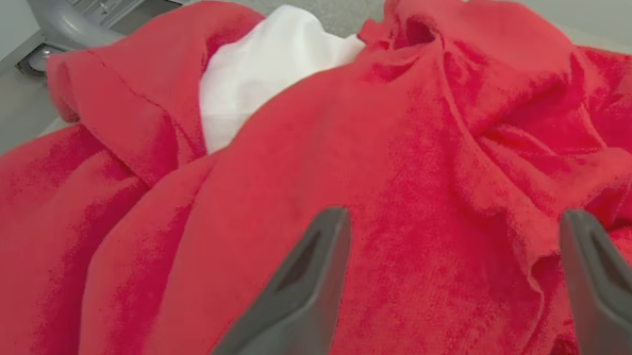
**Let me know the depth of the spot at (25, 333). Answer in inches. No need to be exact.**
7

**Looking at this photo, what's the depth of the spot at (334, 156)? Answer in inches. No need to be exact.**
6

**Checking: how far is the spot at (581, 133) from my camera right now? Answer in inches. No need to be exact.**
7

**Relative to the spot at (487, 65), how far back does the spot at (568, 7) sit? Answer in inches. No need to be exact.**
16

